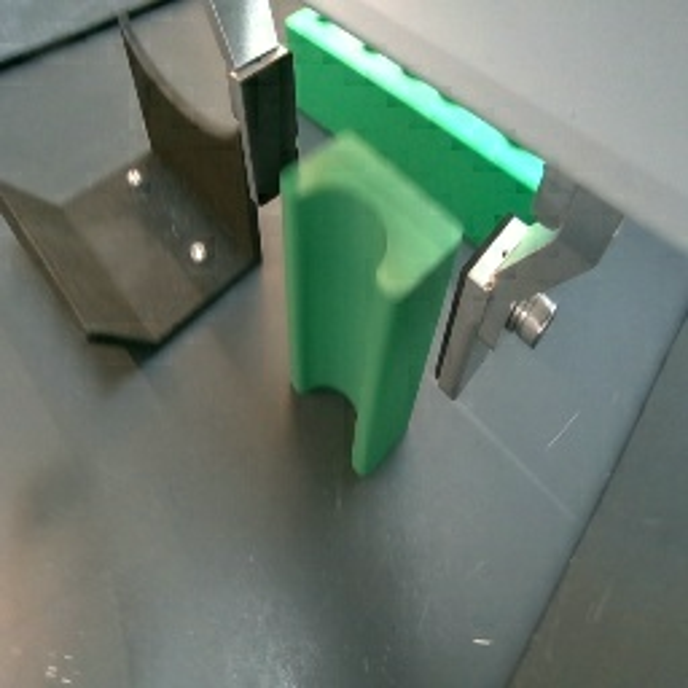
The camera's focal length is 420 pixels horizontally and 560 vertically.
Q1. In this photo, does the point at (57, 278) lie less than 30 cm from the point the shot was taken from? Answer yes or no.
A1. yes

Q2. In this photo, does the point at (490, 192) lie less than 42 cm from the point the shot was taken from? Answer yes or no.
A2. yes

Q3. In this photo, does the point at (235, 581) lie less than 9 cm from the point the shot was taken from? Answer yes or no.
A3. no

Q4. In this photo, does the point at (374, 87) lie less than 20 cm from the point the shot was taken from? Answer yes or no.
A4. no

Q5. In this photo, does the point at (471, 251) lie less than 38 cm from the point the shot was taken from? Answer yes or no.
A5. yes

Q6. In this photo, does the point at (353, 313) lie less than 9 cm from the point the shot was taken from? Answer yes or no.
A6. no

